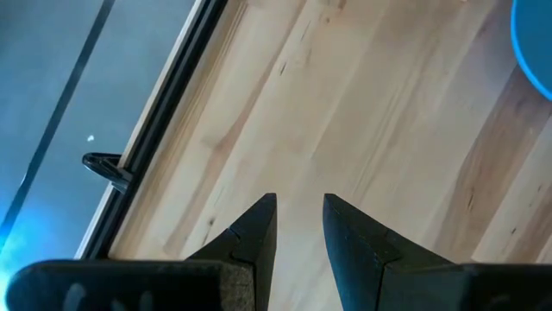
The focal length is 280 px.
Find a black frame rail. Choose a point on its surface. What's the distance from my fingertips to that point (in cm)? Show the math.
Where the fingertips would meet: at (303, 206), depth ≈ 11.0 cm
Black frame rail: at (203, 22), depth ≈ 33.8 cm
Ahead = object depth − fingertip depth = 33.8 − 11.0 = 22.8 cm
Right of the fingertips ≈ -10.0 cm
Down from the fingertips ≈ -18.3 cm
Distance = √(ahead² + right² + down²) = √(22.8² + (-10.0)² + (-18.3)²) = 30.9 cm
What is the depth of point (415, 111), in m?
0.284
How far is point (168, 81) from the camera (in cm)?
34.3
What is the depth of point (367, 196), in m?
0.290
